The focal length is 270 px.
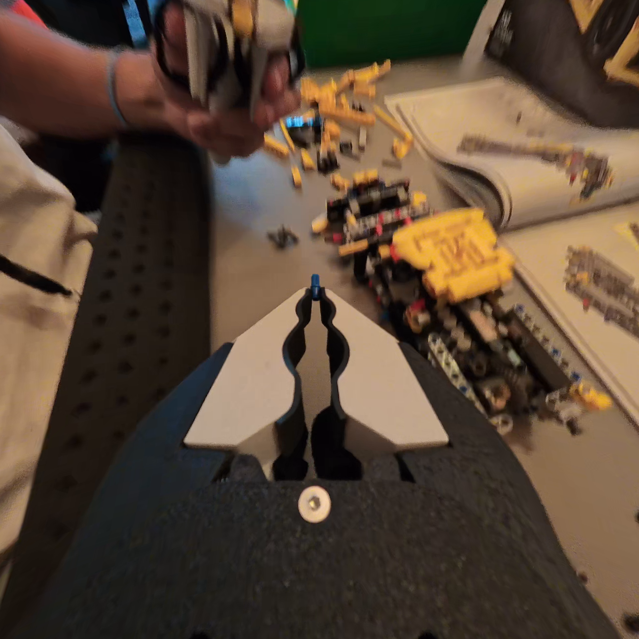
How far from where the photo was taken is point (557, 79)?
36.4cm

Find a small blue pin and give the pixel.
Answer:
(315, 286)

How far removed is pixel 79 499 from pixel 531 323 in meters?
0.288

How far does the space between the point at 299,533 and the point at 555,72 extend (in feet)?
1.919

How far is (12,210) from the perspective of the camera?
0.210m

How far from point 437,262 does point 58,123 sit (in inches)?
18.23

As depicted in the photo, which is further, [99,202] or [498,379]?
[99,202]

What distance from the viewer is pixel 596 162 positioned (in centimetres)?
24.6

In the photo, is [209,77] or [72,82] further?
[72,82]

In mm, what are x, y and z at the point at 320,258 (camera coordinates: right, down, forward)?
(1, -57, 252)

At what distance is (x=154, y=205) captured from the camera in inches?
10.06

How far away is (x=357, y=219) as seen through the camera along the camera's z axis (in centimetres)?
25.2

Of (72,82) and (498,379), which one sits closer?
(498,379)

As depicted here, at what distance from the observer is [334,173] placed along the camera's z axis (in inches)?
12.19

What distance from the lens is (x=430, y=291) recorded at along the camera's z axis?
0.164m

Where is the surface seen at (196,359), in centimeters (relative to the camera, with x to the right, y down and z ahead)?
(-8.9, 2.9, 19.3)

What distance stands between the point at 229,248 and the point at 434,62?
0.471 metres

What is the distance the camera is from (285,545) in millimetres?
45
